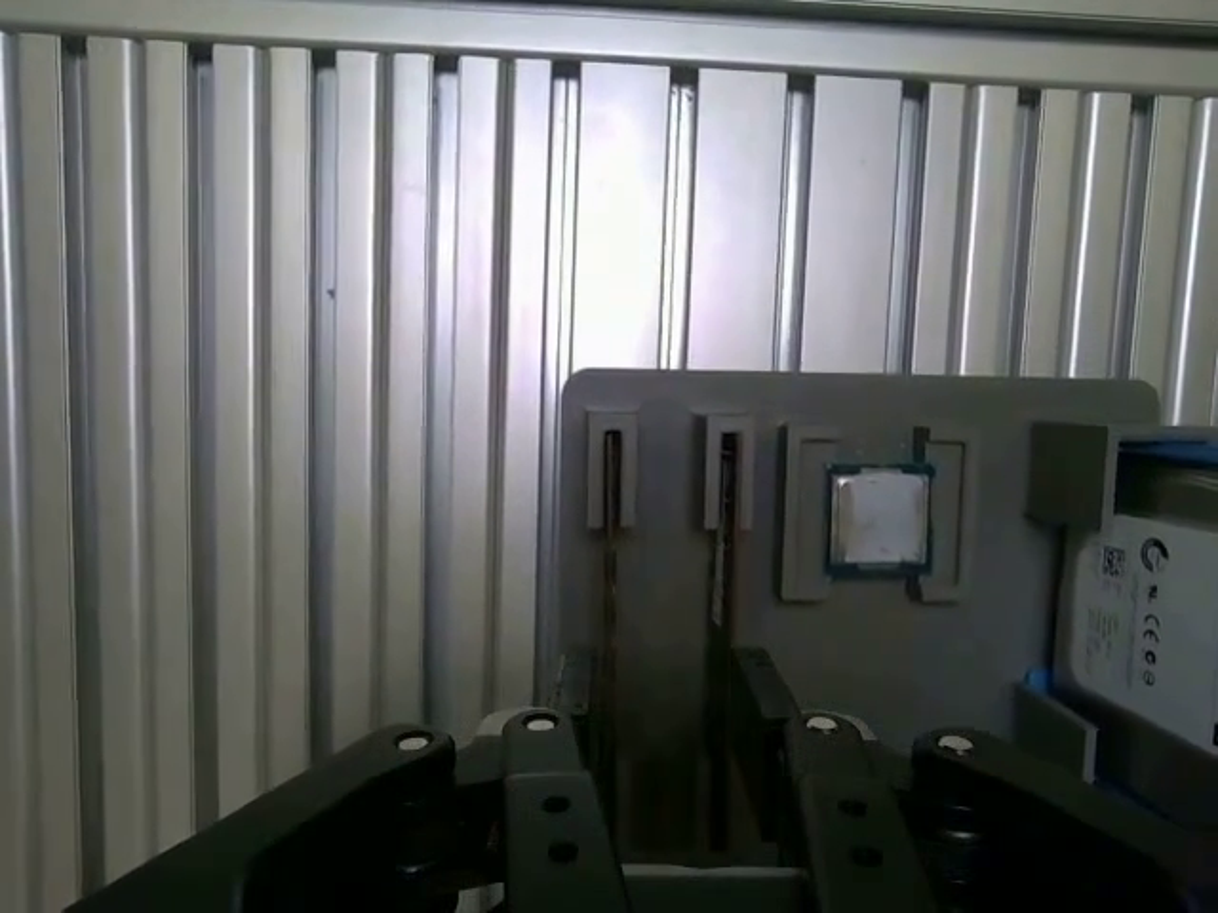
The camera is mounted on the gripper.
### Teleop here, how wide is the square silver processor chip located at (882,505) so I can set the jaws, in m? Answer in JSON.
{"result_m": 0.032}

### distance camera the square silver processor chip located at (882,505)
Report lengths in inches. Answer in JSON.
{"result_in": 9.5}

